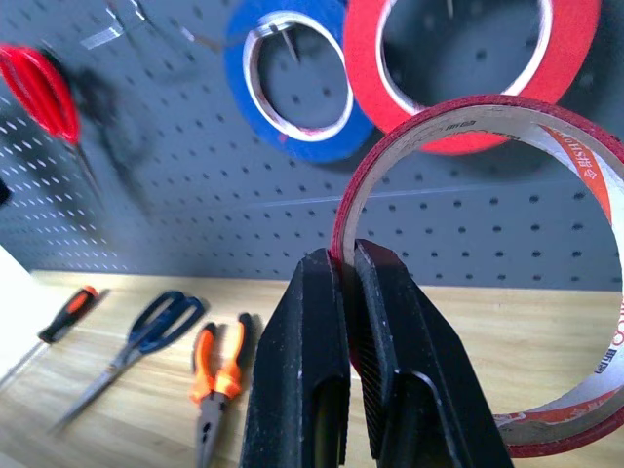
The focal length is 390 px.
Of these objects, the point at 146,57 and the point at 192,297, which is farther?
the point at 192,297

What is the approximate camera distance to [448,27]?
0.204 meters

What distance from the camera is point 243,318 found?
367 mm

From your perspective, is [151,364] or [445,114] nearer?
[445,114]

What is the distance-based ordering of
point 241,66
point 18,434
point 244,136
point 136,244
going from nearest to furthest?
point 241,66 < point 244,136 < point 18,434 < point 136,244

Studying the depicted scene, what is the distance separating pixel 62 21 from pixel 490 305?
405 mm

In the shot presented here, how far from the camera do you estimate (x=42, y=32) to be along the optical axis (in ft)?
1.062

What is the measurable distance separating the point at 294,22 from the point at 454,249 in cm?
20.0

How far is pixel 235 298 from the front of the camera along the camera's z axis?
0.415 m

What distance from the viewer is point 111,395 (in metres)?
0.368

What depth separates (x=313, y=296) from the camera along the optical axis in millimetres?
73

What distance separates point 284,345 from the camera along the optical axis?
0.066m

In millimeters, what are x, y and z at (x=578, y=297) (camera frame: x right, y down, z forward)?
(188, 44, 261)

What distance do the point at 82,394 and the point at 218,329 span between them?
0.152 meters

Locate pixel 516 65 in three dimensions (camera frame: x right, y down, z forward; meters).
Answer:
(0.112, -0.089, 0.200)

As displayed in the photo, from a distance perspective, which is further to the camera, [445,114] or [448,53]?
[448,53]

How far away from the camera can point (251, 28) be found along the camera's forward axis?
0.789 feet

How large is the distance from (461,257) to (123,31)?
1.038 ft

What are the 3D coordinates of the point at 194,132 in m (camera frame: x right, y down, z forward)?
(-0.095, -0.087, 0.328)

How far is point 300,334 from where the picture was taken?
0.065 m

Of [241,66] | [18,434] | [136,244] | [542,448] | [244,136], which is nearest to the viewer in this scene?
[542,448]

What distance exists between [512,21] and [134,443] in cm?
39.0

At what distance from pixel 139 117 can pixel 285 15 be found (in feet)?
0.594
